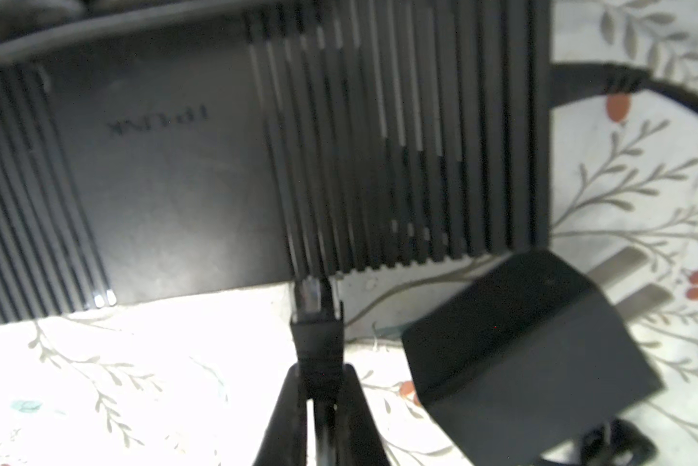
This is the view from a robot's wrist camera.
> To help a person at the camera spot the black power adapter at (527, 375), should I tell them it's right or left of the plug at (314, 311)?
Right
> Dragging a cursor across the photo from the left edge to the right edge, which would it pass first, the black power adapter at (527, 375) or the plug at (314, 311)?
The plug
